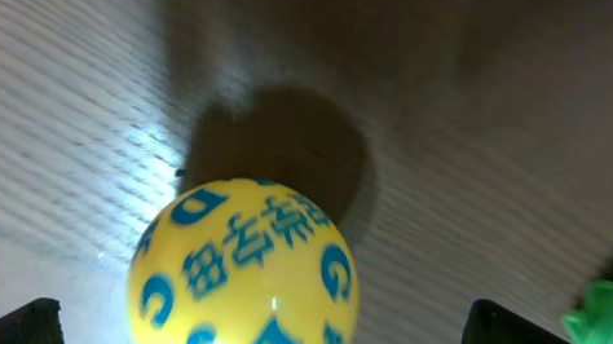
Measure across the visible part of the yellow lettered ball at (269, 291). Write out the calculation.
Actual span: about 5.9 cm
Endpoints: (128, 291), (358, 291)
Apparent span = 358 - 128 = 230 px
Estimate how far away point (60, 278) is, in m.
0.168
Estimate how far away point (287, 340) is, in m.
0.092
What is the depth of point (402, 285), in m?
0.162
